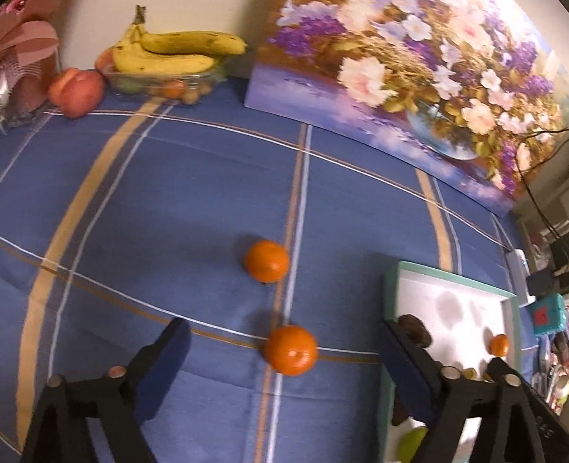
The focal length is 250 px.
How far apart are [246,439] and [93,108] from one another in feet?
1.506

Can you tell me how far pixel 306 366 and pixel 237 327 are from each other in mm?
64

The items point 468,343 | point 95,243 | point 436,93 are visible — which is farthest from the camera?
point 436,93

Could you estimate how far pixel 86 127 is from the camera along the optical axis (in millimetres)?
245

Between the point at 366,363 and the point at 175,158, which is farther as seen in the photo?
the point at 175,158

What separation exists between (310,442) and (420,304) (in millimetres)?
186

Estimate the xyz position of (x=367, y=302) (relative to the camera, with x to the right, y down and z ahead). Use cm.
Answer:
(8.3, 6.9, 22.9)

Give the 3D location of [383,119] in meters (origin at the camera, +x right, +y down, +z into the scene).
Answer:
(0.148, -0.170, 0.325)

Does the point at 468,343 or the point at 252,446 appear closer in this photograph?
the point at 252,446

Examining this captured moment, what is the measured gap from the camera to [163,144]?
0.845ft

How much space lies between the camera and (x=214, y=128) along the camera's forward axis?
11.42 inches

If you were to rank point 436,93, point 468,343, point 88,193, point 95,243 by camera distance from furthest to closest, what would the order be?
point 436,93, point 468,343, point 88,193, point 95,243

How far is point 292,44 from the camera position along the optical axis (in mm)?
260

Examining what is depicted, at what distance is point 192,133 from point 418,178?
0.344m

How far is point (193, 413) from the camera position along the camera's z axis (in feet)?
0.466

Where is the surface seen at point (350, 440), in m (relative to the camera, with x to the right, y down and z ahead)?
(0.060, 0.183, 0.156)

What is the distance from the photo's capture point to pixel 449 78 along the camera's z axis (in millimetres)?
254

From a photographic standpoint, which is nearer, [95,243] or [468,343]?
[95,243]

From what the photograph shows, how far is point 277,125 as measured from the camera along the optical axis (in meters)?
0.324

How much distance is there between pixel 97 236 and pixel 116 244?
0.025m

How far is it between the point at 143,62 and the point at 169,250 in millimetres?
280

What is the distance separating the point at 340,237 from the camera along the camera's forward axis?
255mm

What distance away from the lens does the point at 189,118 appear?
0.953 feet
